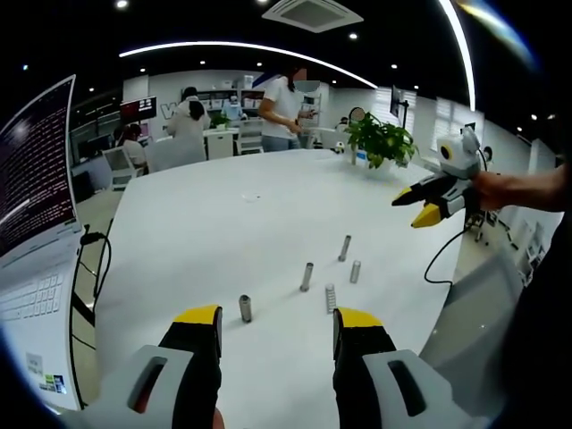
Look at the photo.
1. Looking at this photo, what's the depth of the point at (407, 214) (meters)?
0.57 metres
2. Looking at this photo, what's the depth of the point at (416, 125) (meters)?
3.90 metres
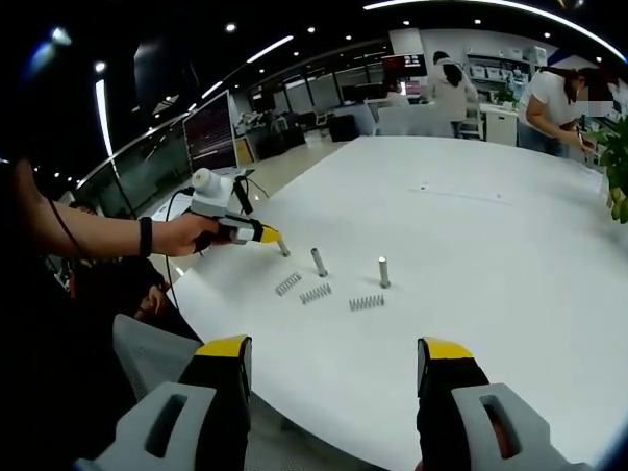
3. Looking at this photo, what's the depth of the point at (477, 127) (meters)?
1.90 metres
4. Looking at this photo, what's the depth of the point at (451, 271) (meters)?
0.30 metres
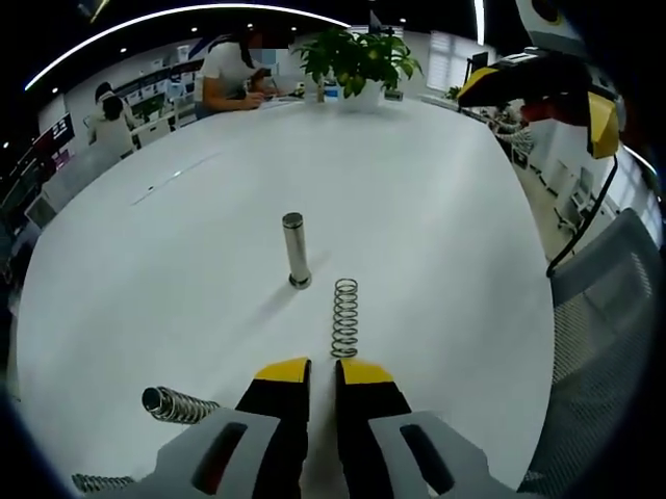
5. Looking at this photo, what's the depth of the point at (451, 326) (meters)?
0.13 metres
6. Looking at this photo, what's the depth of the point at (337, 403) (meters)?
0.10 metres
